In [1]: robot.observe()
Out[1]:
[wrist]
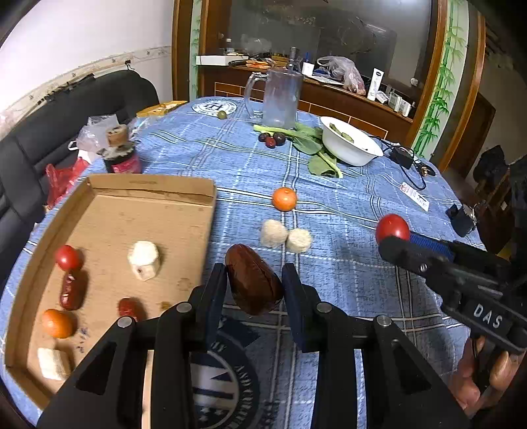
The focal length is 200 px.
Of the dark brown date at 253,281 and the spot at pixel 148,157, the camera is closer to the dark brown date at 253,281.
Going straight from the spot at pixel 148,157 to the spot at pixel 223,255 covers 24.0 centimetres.
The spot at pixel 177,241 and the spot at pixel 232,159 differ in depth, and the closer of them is the spot at pixel 177,241.
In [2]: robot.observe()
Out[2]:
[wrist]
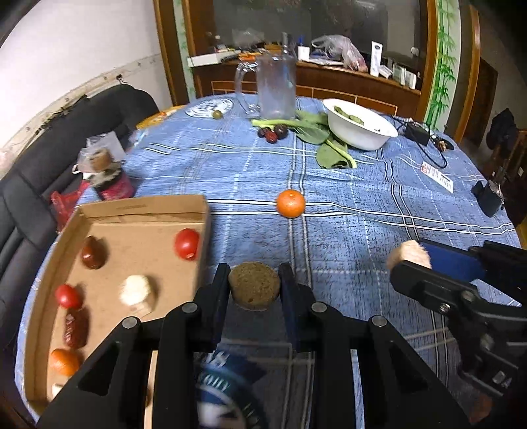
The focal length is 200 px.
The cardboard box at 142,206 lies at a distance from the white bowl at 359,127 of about 32.5 centimetres.
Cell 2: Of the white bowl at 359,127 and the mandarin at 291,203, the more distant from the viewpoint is the white bowl.
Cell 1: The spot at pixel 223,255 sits 21.1 centimetres from the camera.
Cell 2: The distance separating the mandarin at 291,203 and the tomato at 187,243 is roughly 11.3 centimetres.
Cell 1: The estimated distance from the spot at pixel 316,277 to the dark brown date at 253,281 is 12.3 centimetres.
